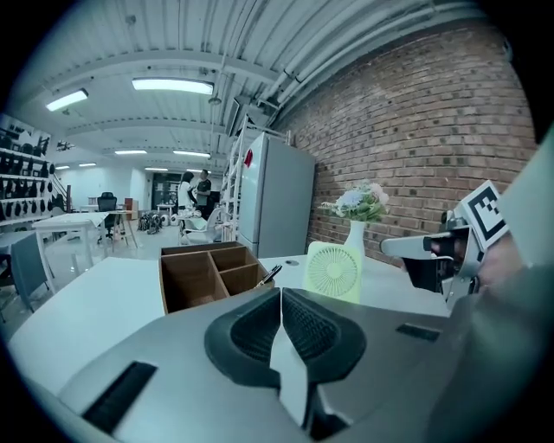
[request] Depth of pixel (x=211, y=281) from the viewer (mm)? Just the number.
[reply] 241
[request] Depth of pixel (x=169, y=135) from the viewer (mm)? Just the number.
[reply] 2494
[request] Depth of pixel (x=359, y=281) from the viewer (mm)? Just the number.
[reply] 256
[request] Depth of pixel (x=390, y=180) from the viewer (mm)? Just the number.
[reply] 632
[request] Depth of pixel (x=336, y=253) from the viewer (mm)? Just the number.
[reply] 293
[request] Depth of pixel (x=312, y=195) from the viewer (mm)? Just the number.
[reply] 1245
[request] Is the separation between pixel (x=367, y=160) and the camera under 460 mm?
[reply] no
